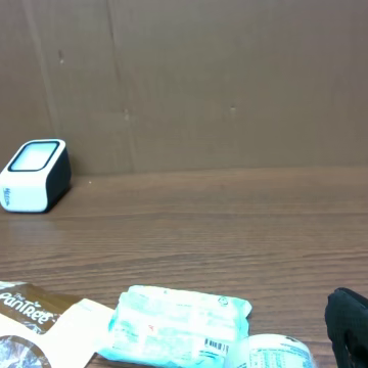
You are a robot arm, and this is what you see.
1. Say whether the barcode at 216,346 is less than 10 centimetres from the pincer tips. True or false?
False
